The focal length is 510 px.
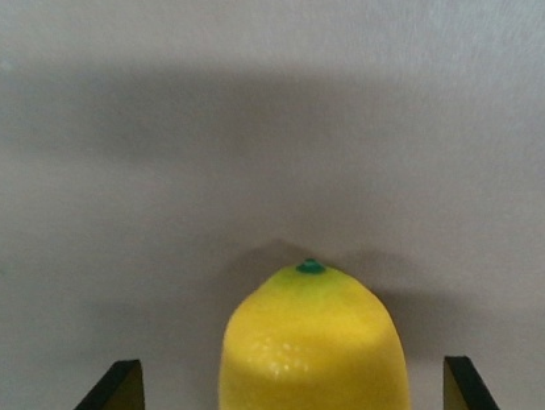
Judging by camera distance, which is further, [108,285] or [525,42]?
[108,285]

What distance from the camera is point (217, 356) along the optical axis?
8.15 inches

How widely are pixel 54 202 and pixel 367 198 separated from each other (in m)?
0.116

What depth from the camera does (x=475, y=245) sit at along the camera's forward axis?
18.0cm

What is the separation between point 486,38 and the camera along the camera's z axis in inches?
6.28

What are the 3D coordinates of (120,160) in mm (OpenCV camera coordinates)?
(-54, -16, 190)

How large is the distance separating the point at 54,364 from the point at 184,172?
100 millimetres

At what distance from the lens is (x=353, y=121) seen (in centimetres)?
17.4

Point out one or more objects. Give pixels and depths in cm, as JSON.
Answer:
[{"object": "lemon", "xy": [313, 382], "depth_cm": 13.8}]

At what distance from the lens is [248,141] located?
181 mm

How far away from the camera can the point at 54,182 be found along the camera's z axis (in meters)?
0.196

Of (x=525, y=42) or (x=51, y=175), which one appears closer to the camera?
(x=525, y=42)

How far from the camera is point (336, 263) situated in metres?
0.189

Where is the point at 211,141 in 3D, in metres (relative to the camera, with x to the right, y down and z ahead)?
(-0.021, -0.023, 0.183)

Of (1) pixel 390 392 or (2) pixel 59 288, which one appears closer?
(1) pixel 390 392

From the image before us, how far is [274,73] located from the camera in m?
0.173

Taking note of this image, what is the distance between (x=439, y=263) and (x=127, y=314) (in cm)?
12.2

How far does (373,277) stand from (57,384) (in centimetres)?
13.7
